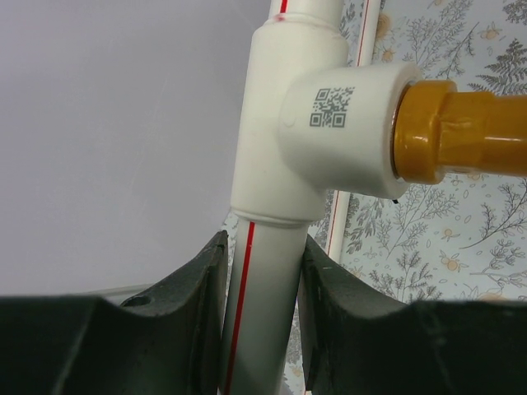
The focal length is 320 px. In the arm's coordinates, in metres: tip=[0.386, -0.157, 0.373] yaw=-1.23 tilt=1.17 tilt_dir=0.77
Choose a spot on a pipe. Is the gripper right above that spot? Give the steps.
Pipe: at (257, 284)
Spot straight below the gripper: (466, 240)
Offset right in the picture: about 0.023 m, ignoring height (the point only appears left of the landing spot because of the viewpoint)
Offset up in the picture: about -0.015 m
Picture right, in the arm's axes = (cos(yaw), sin(yaw)) = (cos(-1.23), sin(-1.23)) = (0.334, -0.942)
Picture up, in the arm's axes = (-sin(yaw), cos(yaw)) = (0.942, 0.334)
Move = offset right * picture right + offset up * picture up = 0.023 * (0.334, -0.942) + (-0.015) * (0.942, 0.334) = (-0.006, -0.027) m
Target = tip + move = (0.386, -0.157) + (-0.006, -0.027) = (0.380, -0.184) m
Distance to move = sqrt((-0.006)^2 + (-0.027)^2) = 0.028 m
Lined up (within 0.02 m)? 0.028 >= 0.02, so no
